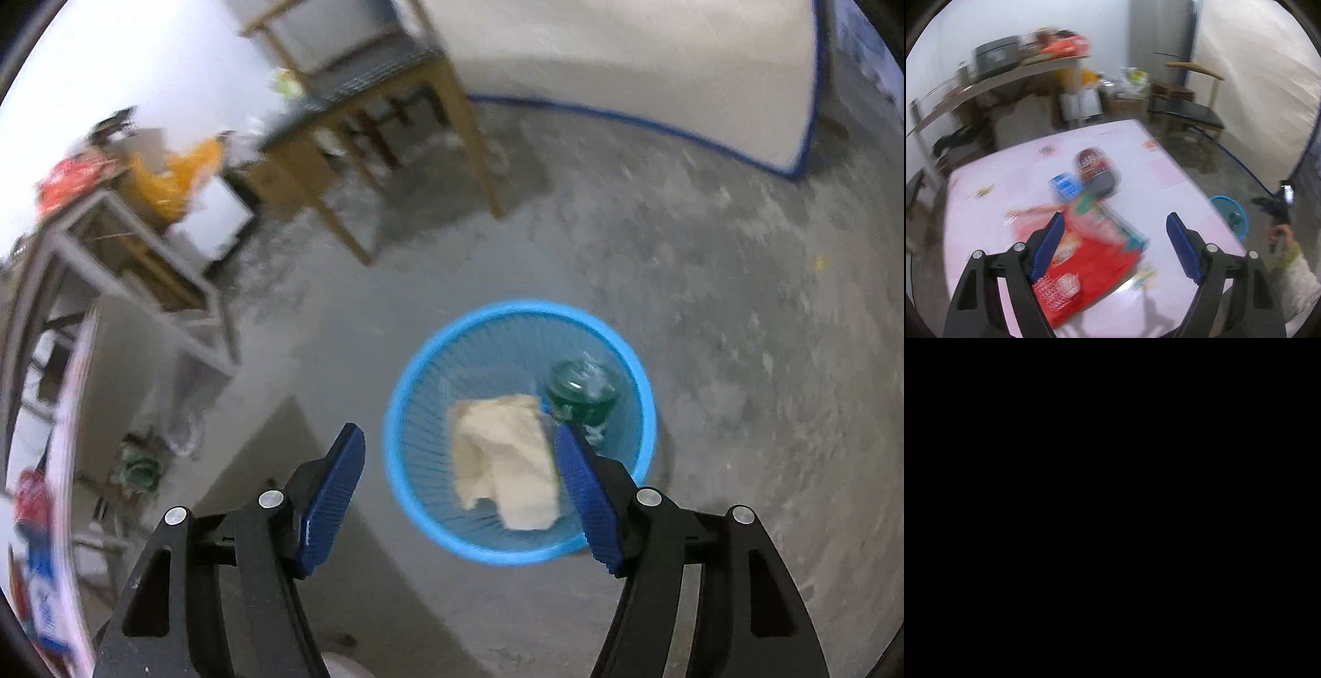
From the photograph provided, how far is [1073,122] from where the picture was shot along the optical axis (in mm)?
1481

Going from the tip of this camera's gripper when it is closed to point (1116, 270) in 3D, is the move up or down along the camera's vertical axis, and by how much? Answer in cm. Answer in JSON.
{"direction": "down", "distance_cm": 9.5}

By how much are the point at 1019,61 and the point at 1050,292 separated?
3.033 feet

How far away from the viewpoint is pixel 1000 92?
118.5cm

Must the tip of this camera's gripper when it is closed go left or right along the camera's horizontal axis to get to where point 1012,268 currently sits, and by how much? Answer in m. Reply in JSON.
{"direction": "left", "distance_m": 0.046}

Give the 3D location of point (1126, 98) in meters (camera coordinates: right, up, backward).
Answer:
(0.122, 0.705, -1.362)

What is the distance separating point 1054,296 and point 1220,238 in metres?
0.31

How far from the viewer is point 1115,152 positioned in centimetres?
43.1

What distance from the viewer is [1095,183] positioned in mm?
300

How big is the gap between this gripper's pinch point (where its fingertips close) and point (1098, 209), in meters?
0.10

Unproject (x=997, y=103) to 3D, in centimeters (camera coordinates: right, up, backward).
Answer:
(-125.9, 76.5, -125.0)

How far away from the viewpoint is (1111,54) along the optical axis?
1.65 meters

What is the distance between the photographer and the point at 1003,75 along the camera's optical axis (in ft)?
1.60

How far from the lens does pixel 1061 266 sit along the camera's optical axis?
0.636 feet

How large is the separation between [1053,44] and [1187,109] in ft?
3.05

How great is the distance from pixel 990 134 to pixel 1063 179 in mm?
1045

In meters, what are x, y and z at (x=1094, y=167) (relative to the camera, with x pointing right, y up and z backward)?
(-0.037, 0.013, -0.302)

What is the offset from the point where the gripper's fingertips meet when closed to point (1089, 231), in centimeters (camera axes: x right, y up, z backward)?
(-3.4, -4.7, -8.5)

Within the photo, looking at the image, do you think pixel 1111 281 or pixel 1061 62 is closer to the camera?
pixel 1111 281

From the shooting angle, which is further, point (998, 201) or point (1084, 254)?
point (998, 201)

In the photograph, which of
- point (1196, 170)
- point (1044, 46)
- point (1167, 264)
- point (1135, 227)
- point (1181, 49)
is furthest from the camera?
point (1181, 49)

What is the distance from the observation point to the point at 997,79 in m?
0.48

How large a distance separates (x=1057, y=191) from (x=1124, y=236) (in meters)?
0.16

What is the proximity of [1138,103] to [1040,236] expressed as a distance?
5.008 feet

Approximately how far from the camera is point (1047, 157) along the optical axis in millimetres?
420

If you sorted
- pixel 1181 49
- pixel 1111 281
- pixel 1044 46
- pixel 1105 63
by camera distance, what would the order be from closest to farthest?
1. pixel 1111 281
2. pixel 1044 46
3. pixel 1181 49
4. pixel 1105 63

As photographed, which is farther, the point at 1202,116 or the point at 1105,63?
the point at 1105,63
